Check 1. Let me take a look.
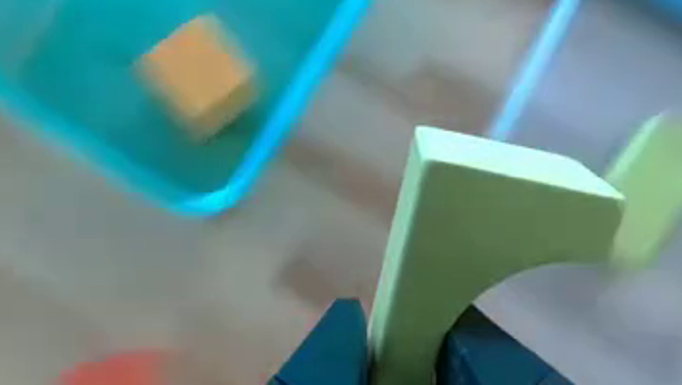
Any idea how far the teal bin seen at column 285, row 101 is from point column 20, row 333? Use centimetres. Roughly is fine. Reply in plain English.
My estimate is 14 cm.
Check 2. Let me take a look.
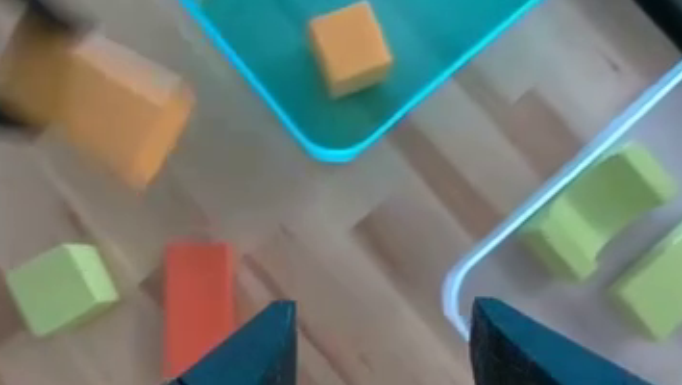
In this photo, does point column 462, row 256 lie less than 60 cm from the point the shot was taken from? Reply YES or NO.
YES
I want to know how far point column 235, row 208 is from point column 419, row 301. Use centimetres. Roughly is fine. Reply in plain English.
~10 cm
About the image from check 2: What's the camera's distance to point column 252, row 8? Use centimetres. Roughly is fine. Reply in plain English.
31 cm or so.
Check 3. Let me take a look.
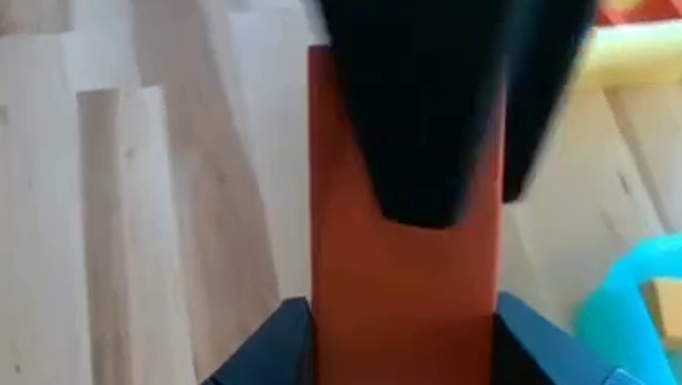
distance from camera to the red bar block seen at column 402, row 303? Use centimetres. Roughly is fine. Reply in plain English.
The red bar block seen at column 402, row 303 sits about 9 cm away.
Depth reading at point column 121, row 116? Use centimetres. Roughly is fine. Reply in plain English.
The camera is 33 cm from point column 121, row 116.
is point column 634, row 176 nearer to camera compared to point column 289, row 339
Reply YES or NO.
NO
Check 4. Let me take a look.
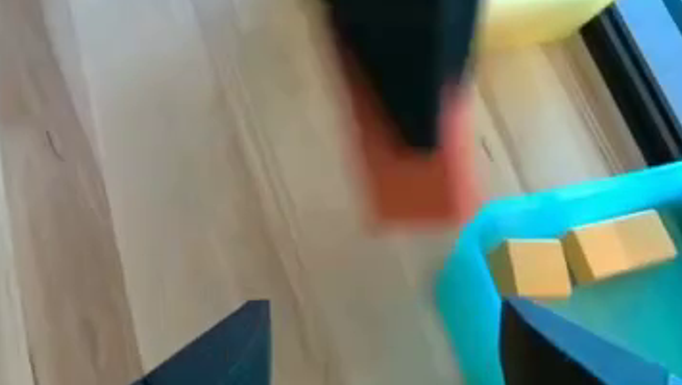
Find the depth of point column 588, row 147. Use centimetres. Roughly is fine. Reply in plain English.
It's about 40 cm away.
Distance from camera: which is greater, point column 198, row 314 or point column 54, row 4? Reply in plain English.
Point column 54, row 4 is more distant.
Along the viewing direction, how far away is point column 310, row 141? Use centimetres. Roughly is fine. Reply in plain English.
It's roughly 34 cm from the lens.
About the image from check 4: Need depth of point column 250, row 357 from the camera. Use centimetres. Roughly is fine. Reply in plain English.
Looks like 8 cm.
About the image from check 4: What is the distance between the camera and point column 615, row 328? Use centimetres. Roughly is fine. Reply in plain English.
Estimated at 34 cm.
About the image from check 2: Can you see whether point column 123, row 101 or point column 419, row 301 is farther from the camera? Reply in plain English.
The farther one is point column 419, row 301.
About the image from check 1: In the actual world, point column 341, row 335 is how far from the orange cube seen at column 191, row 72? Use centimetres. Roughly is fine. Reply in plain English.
roughly 16 cm
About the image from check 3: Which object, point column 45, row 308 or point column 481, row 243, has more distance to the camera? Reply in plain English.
Point column 45, row 308 is further away.
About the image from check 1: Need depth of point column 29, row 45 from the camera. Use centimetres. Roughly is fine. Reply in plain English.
Approximately 26 cm.
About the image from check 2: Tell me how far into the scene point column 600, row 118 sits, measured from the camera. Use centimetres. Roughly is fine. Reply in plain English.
I'd say 31 cm.
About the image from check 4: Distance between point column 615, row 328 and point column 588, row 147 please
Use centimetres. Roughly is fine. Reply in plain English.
12 cm or so.
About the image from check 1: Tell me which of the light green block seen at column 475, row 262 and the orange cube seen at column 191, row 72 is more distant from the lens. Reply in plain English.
Looks like the orange cube.
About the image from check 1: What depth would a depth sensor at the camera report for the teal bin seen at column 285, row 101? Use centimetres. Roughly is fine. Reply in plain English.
Roughly 26 cm.
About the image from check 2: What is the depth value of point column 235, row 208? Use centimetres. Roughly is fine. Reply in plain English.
The camera is 30 cm from point column 235, row 208.
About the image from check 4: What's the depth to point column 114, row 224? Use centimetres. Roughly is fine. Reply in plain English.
29 cm, roughly.
